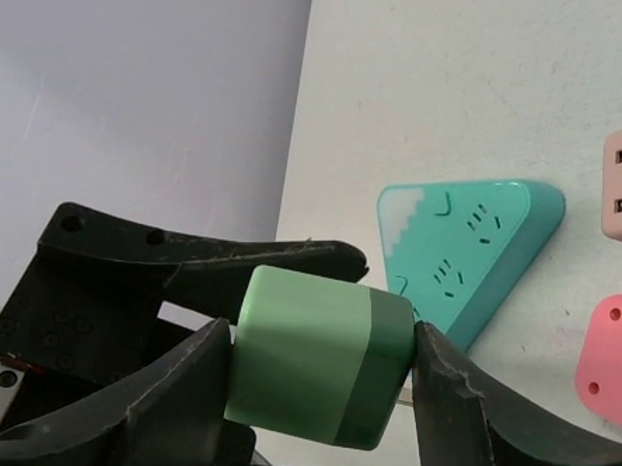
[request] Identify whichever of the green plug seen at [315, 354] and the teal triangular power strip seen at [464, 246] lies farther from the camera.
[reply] The teal triangular power strip.
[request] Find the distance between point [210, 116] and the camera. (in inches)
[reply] 31.7 inches.
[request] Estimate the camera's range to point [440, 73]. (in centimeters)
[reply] 45.3 centimeters.
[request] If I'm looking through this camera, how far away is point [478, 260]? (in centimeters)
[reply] 31.4 centimeters.
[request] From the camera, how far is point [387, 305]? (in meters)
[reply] 0.137 meters.
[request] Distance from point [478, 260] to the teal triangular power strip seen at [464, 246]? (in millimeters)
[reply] 14 millimeters.
